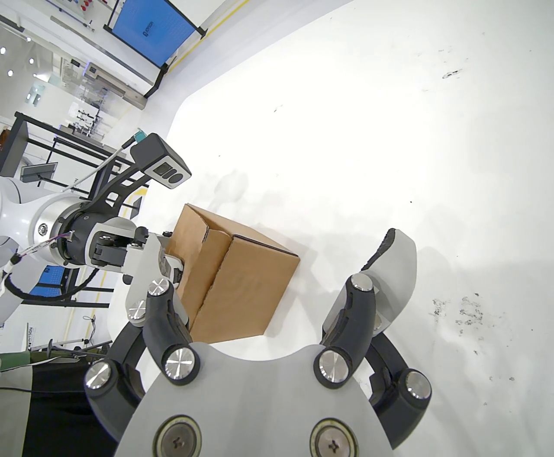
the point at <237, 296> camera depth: 154 mm
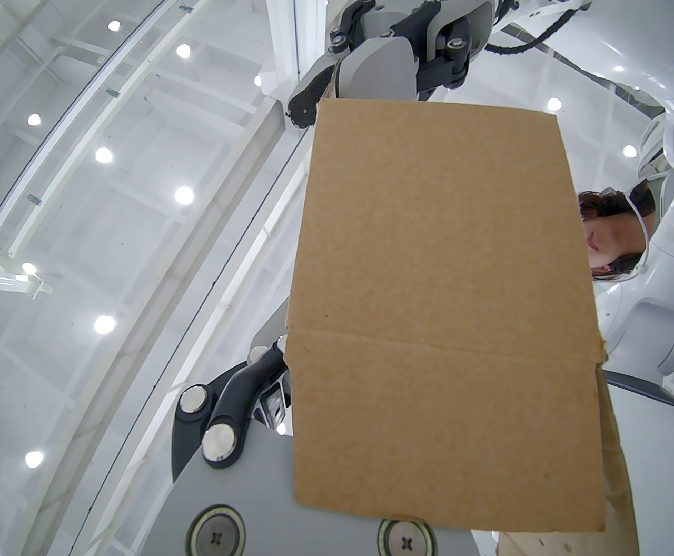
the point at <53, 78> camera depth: 2812 mm
